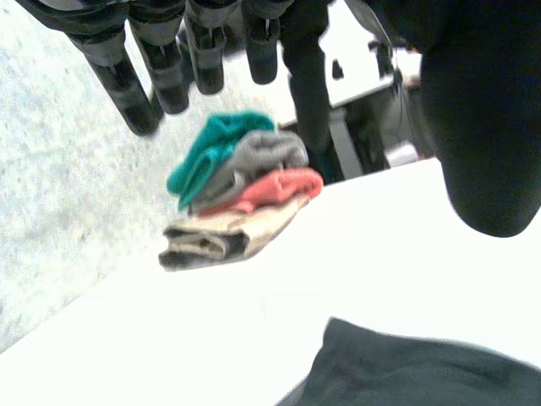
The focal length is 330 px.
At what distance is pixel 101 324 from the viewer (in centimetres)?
50.0

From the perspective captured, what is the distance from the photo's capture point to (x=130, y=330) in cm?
44.1

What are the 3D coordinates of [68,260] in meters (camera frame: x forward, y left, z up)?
(0.689, 0.423, -0.114)

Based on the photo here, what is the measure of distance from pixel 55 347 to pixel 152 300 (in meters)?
0.153

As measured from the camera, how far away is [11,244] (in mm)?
605

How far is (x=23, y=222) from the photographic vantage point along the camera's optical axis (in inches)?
24.77

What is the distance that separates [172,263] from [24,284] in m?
0.293

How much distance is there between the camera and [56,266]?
26.09 inches

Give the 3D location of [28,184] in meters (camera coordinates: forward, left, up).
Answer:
(0.651, 0.481, 0.042)

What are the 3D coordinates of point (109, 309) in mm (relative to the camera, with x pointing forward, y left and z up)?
(545, 267, -172)

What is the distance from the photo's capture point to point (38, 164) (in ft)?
2.218

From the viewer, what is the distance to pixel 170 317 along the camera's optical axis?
0.432 m

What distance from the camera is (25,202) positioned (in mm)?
641

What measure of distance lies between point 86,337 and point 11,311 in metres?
0.220

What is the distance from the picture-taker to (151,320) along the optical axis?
445 mm
